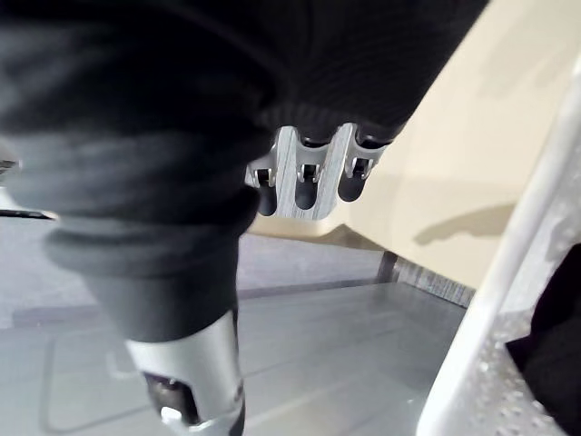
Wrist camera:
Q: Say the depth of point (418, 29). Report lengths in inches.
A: 2.1
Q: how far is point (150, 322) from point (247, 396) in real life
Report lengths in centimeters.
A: 23.2
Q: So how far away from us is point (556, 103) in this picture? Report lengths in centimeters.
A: 16.7
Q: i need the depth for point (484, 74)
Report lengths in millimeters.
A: 211
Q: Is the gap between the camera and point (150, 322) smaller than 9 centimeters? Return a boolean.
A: true
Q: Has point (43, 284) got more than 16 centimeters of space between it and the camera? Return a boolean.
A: true
